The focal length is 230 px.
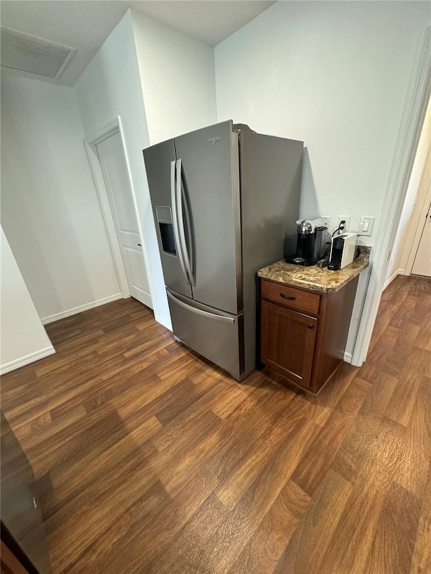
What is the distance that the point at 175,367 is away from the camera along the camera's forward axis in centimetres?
203

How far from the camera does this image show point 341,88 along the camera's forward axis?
1.46 metres

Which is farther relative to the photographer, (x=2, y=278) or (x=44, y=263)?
(x=44, y=263)

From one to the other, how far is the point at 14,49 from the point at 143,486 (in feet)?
11.0

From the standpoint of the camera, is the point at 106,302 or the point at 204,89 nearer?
the point at 204,89

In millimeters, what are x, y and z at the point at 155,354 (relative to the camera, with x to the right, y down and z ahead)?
(-581, 649, 2209)

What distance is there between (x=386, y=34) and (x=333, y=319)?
161cm

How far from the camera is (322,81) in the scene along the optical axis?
1.52 m

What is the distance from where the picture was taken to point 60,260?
9.48ft

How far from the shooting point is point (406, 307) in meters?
2.66

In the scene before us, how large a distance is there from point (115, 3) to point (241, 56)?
3.10ft

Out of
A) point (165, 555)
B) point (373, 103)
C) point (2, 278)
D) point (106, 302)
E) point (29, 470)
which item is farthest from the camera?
point (106, 302)

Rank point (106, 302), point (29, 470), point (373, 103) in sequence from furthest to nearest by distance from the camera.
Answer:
point (106, 302), point (373, 103), point (29, 470)

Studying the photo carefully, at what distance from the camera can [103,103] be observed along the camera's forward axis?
2.22 m

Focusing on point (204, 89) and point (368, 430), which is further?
point (204, 89)

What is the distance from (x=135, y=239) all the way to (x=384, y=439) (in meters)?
2.86

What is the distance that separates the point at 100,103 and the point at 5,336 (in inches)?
93.9

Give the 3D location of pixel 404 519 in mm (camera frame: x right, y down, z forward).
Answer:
(850, 1048, 1030)

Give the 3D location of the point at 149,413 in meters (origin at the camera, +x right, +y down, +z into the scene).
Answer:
(-0.47, 0.90, 1.62)

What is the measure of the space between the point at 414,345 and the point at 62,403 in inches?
118

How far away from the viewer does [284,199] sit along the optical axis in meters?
1.63

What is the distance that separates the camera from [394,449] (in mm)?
1301

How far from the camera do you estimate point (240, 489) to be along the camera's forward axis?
1.18 meters
